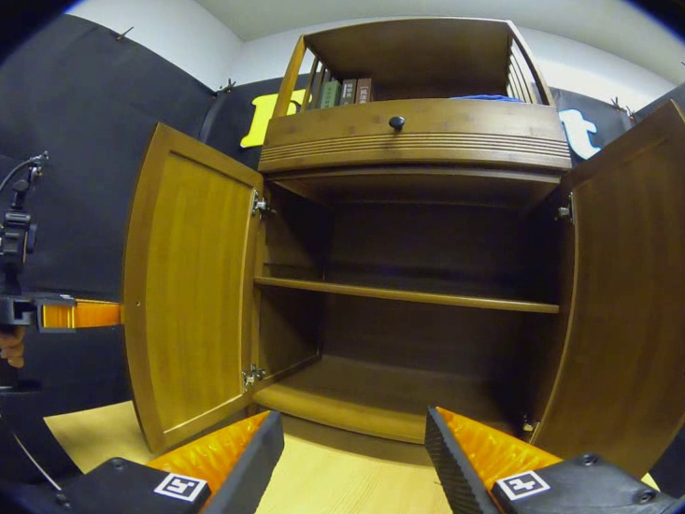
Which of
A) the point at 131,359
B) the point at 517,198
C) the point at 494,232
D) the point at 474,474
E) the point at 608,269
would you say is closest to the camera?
the point at 474,474

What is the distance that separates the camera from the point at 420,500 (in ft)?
1.070

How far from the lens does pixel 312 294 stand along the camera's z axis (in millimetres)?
782

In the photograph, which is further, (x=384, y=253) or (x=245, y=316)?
(x=384, y=253)

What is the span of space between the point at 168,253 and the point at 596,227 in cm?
56.6

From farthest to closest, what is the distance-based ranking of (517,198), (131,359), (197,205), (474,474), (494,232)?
1. (494,232)
2. (517,198)
3. (197,205)
4. (131,359)
5. (474,474)

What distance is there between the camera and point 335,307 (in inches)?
33.29

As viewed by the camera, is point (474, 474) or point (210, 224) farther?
point (210, 224)

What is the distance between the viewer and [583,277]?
0.997 feet

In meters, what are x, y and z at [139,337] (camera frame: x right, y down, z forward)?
(-0.274, 0.116, 0.322)

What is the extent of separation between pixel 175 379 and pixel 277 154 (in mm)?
486

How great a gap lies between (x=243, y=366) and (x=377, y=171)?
0.479 meters

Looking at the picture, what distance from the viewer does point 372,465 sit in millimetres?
439

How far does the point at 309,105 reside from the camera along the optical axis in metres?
0.794

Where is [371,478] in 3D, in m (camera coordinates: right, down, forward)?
(0.049, 0.448, 0.396)

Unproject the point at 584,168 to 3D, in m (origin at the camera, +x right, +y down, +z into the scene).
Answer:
(0.322, -0.145, 0.290)

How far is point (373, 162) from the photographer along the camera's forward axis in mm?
473

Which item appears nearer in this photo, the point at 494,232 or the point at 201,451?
the point at 201,451

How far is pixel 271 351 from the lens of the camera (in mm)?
617

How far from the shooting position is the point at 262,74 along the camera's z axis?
1.161m

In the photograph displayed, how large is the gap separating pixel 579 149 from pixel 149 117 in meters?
1.621

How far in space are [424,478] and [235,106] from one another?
158.2 centimetres

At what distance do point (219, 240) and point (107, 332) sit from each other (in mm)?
680
